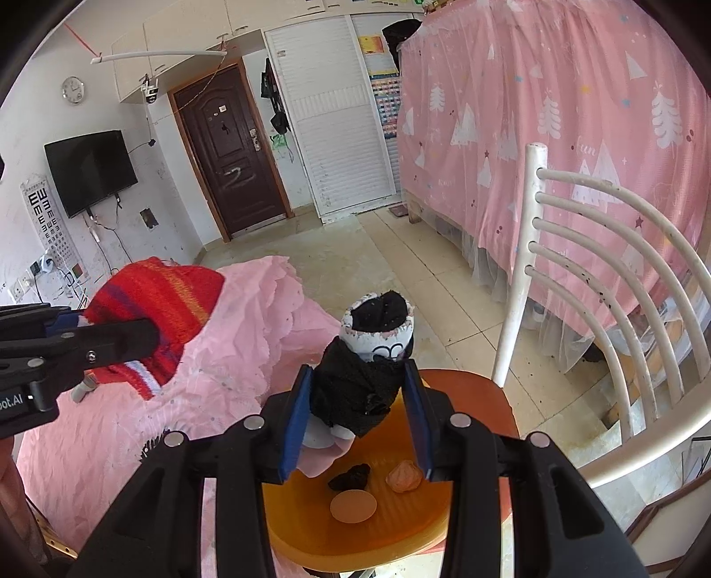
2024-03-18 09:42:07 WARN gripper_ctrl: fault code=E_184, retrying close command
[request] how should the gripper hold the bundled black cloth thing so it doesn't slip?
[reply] pinch it firmly around the middle
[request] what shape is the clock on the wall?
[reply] the clock is round.
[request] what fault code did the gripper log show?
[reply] E_184
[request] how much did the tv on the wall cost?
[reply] can't tell from a photo
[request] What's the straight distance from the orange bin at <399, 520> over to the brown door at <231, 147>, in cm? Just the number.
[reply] 328.8
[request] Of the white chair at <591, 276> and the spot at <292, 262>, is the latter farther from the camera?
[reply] Yes.
